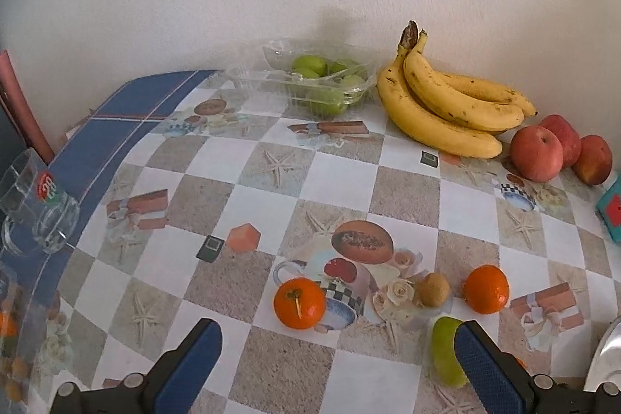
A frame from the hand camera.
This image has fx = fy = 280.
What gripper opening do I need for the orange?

3.6 cm

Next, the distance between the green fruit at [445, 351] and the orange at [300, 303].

10.3 cm

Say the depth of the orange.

18.1 cm

